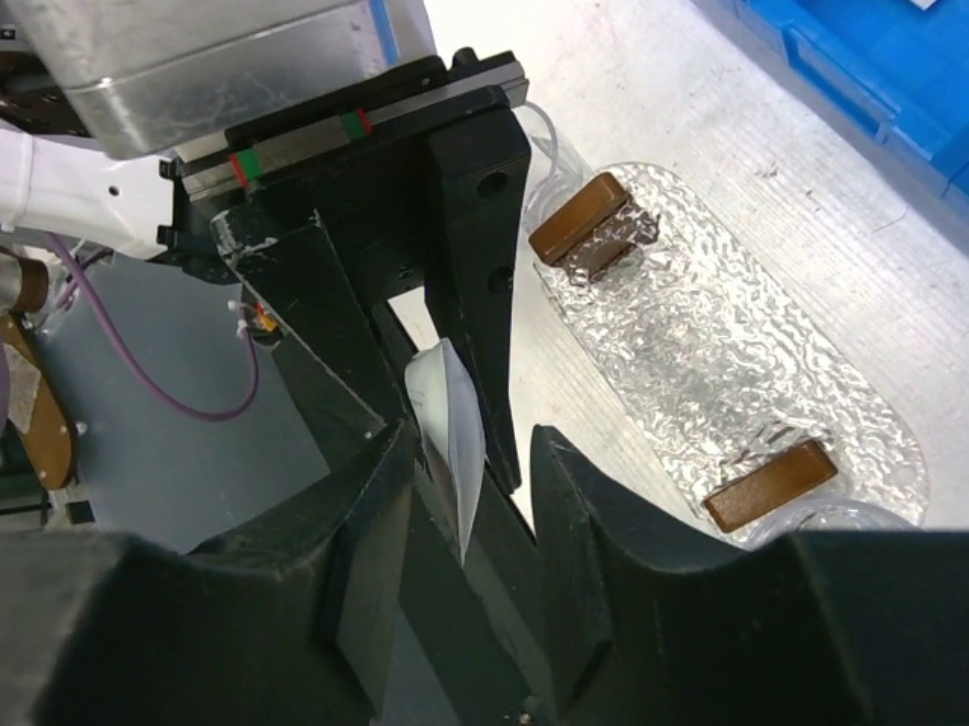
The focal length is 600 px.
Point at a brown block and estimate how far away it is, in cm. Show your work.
Location: (803, 468)
Edge pixels: (715, 518), (825, 455)
Apparent span = sqrt((825 - 715)^2 + (518 - 455)^2) = 127 px
Actual span ≈ 5.7 cm
Depth = focal length * actual span / apparent span = 600 * 5.7 / 127 = 26.9 cm
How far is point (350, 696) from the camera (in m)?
0.079
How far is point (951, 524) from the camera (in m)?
0.301
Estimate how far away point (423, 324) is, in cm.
48.5
